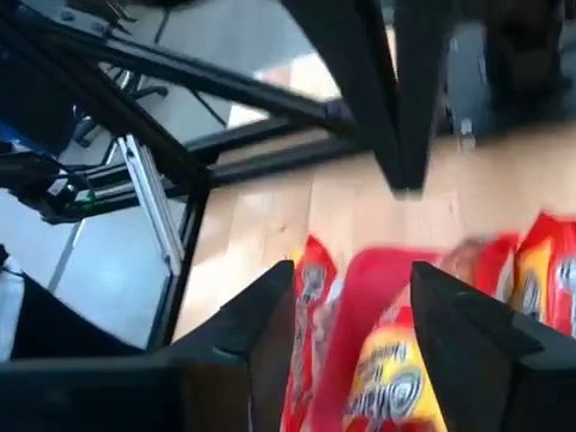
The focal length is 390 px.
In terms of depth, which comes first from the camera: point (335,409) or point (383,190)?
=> point (335,409)
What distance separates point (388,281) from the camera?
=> about 9.8 inches
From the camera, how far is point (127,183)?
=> about 21.8 inches
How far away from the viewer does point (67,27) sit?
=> about 12.3 inches
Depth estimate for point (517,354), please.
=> about 2.3 inches
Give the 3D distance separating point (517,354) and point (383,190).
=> about 12.2 inches
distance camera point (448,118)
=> about 13.3 inches
